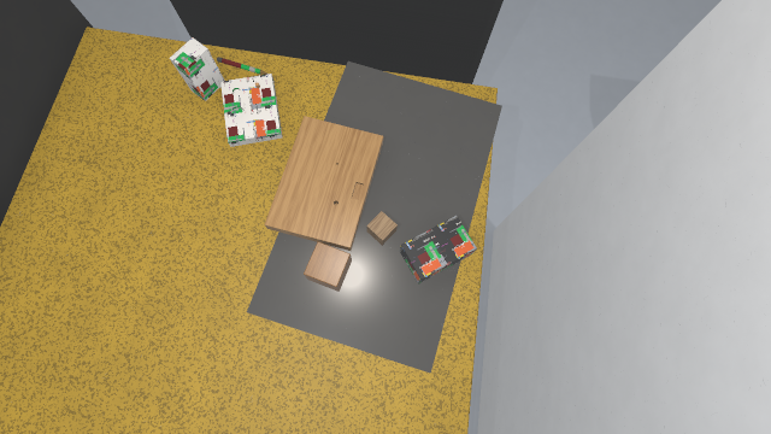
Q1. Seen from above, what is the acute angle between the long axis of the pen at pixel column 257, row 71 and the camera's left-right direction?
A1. 18°.

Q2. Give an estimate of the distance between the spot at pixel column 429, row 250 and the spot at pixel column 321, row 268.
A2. 16.8 centimeters.

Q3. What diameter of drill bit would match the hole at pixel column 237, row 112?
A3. 2.6 centimeters.

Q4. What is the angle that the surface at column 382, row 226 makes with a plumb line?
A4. 90°.

